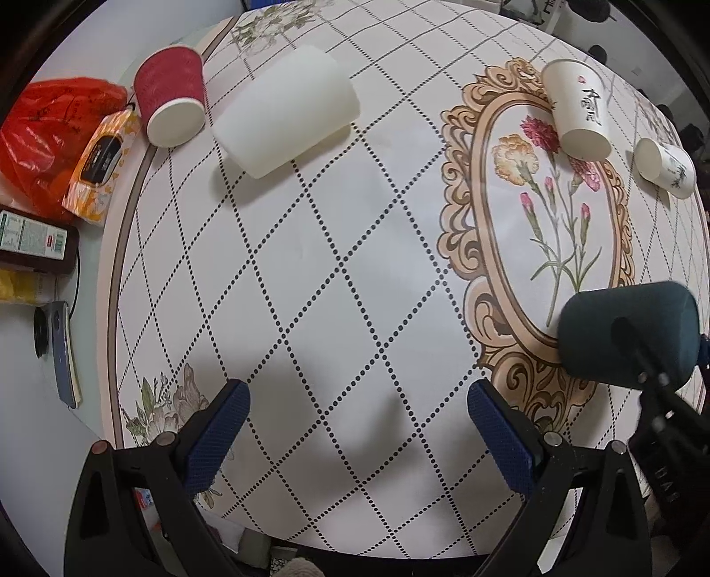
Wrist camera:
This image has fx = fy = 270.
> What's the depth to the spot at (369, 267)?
Approx. 11.0 inches.
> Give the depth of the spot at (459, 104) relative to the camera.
Approx. 11.1 inches.
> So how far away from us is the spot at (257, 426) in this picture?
Approx. 11.1 inches.
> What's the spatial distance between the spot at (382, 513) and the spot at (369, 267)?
Approx. 11.7 inches.
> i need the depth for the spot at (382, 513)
Approx. 10.3 inches.
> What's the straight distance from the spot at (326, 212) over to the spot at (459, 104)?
Approx. 9.6 inches.
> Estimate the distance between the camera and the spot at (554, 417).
Approx. 9.8 inches.
